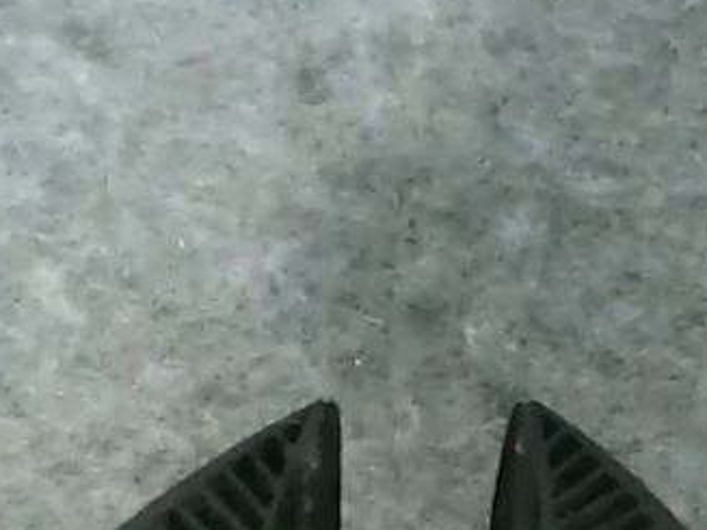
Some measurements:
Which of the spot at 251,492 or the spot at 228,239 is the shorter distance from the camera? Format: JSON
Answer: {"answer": "spot at 251,492"}
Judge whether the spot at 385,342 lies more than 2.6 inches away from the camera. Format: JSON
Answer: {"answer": true}
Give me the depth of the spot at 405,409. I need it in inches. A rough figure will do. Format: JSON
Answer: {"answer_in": 6}
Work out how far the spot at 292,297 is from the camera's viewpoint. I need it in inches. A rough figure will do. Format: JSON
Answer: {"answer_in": 6}
